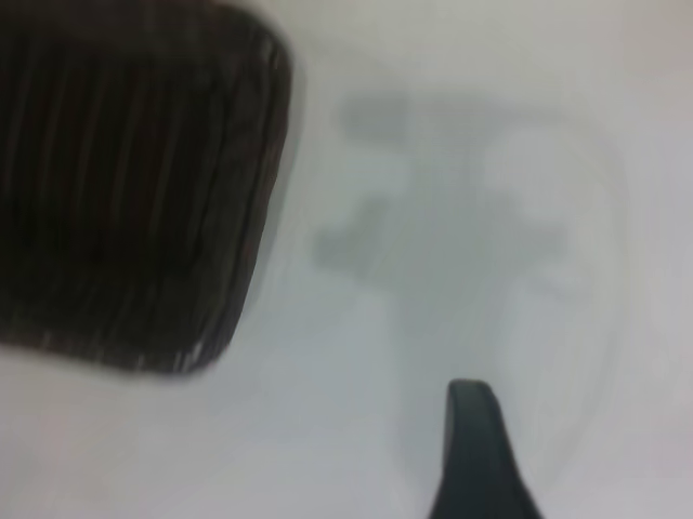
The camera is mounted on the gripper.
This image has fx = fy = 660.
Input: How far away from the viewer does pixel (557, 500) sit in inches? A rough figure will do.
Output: 18 inches
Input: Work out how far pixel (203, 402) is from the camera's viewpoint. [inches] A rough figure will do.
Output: 18 inches
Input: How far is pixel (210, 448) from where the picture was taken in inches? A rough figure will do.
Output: 18 inches
